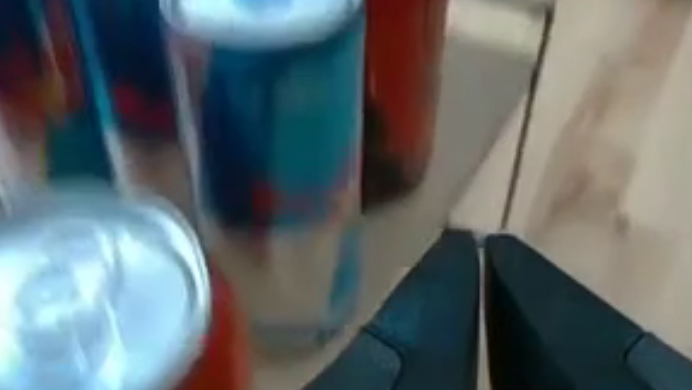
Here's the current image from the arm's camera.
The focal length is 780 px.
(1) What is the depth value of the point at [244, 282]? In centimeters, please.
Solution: 24.6 centimeters
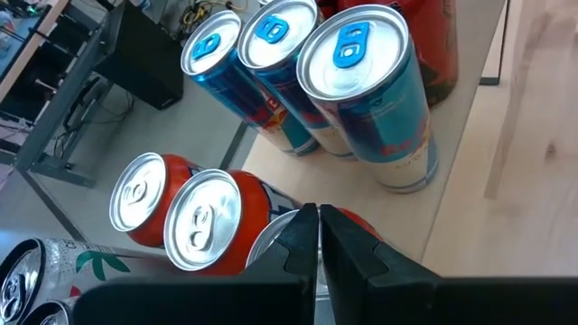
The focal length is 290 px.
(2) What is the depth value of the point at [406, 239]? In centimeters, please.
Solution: 21.4 centimeters
